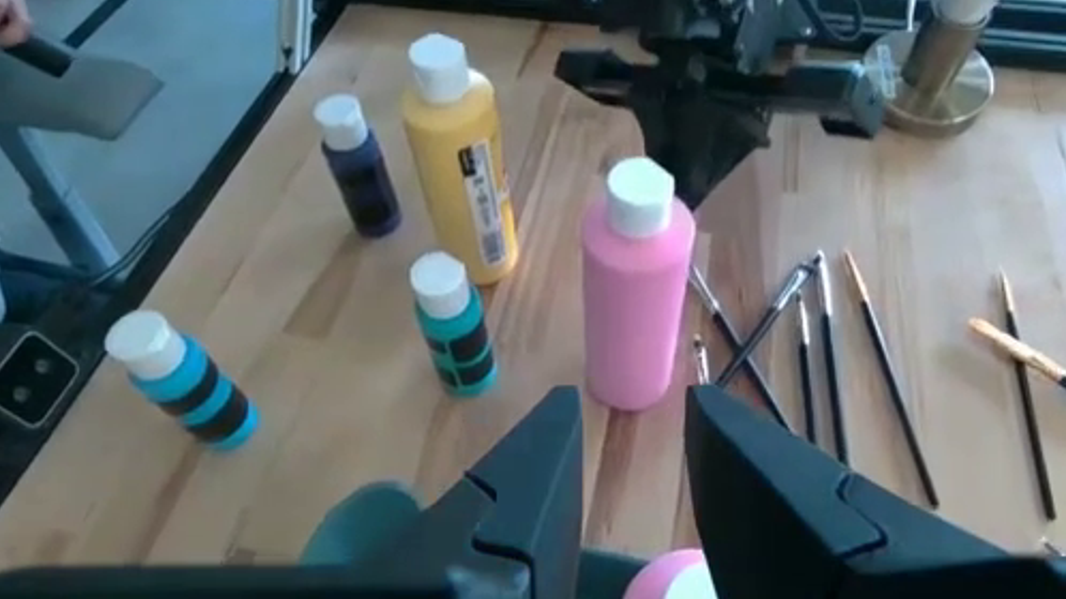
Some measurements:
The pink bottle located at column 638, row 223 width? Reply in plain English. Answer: I'd put it at 4.5cm.
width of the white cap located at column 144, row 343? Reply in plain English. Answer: 3.3cm or so.
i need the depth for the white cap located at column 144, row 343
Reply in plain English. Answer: Its depth is about 31.6cm.
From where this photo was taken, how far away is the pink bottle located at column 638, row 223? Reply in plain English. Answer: 28.2cm or so.
